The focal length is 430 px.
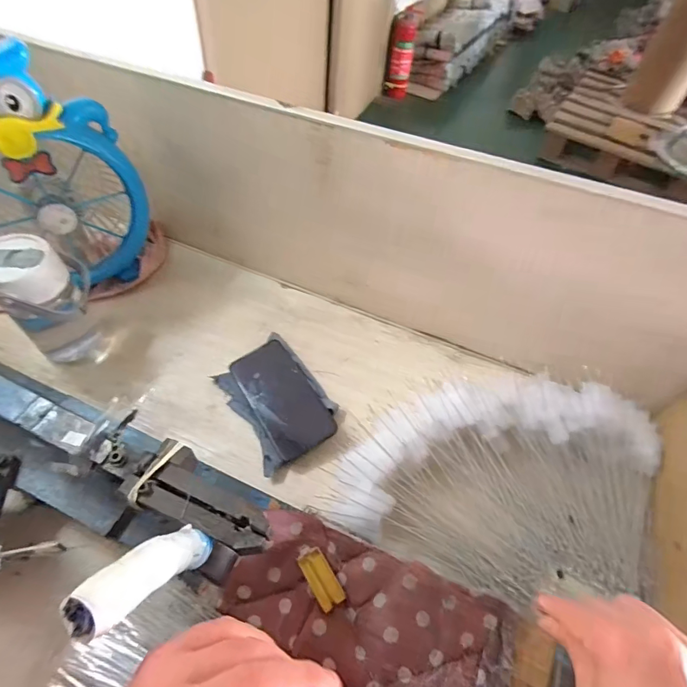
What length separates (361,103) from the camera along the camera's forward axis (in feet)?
8.154

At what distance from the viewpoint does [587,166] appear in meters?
2.298

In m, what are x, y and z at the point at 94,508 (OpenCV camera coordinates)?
(-0.248, 0.164, 0.423)

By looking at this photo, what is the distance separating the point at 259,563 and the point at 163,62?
4.657ft

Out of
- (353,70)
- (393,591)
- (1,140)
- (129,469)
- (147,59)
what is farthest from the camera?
(353,70)

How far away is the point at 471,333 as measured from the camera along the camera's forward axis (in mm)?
603

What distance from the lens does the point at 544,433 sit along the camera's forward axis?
50.5cm

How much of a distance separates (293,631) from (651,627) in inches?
10.44

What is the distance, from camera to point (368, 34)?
2234 millimetres

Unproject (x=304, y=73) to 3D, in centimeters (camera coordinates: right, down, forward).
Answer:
(-17.4, -121.1, 191.2)

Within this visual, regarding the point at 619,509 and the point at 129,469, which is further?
the point at 619,509

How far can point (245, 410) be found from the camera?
54.7cm

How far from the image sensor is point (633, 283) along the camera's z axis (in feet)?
1.468

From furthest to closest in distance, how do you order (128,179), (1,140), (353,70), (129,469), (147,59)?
(353,70), (147,59), (128,179), (1,140), (129,469)

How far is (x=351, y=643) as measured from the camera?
1.183 ft

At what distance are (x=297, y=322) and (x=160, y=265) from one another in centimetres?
24.3

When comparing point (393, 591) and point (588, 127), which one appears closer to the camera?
point (393, 591)

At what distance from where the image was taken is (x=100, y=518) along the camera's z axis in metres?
0.420

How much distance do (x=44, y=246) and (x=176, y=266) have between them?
0.217m

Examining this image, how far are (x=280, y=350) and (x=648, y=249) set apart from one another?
1.401ft

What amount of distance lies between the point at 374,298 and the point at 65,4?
3.113ft

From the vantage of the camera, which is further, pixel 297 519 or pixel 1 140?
pixel 1 140

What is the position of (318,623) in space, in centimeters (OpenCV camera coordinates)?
(-2.1, 24.0, 36.4)
